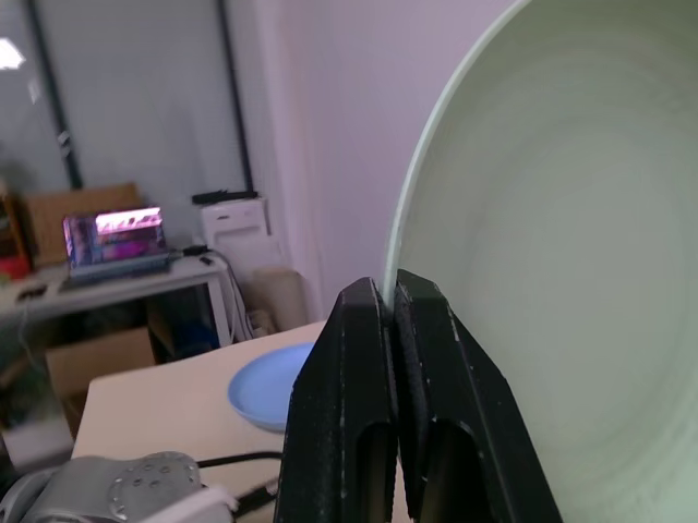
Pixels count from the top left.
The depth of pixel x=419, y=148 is 3.3 inches.
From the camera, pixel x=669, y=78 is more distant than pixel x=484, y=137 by 0.8 inches.
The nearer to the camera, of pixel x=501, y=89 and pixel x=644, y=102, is pixel x=501, y=89.
